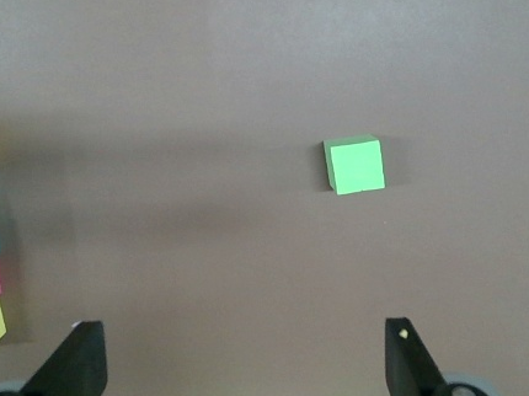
left/right distance from the fingertips to the green cube
Answer in centimetres. Answer: 10.4 right
how far ahead along the gripper direction is the green cube
Answer in centimetres. Answer: 40.5
